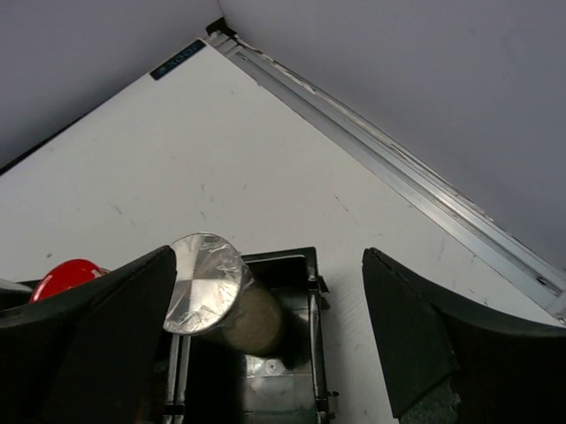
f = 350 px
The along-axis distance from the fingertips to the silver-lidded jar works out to 13 mm.
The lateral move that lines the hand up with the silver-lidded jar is 34 mm left.
